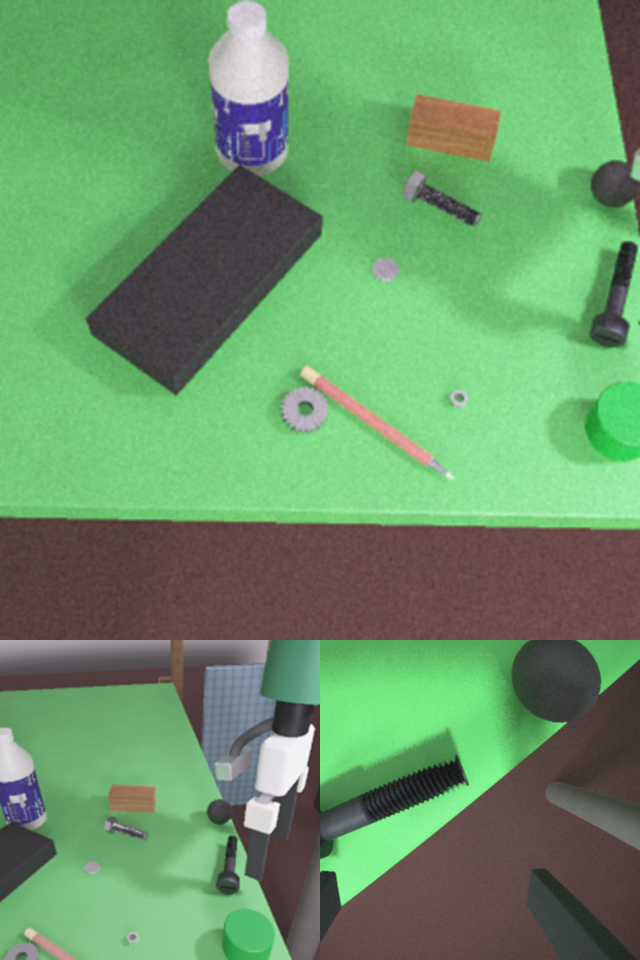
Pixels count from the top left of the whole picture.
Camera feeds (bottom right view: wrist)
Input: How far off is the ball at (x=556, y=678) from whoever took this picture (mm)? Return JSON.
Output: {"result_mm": 89}
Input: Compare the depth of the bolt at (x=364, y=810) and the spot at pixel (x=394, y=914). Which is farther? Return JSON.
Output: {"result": "spot at pixel (x=394, y=914)"}
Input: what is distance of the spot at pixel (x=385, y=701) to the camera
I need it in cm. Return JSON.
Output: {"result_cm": 12.0}
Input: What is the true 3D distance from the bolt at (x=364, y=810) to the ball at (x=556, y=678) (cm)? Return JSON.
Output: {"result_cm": 10.0}
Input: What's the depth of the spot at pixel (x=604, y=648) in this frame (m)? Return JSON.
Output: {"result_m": 0.127}
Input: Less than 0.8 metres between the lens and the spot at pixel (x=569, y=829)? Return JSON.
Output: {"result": false}
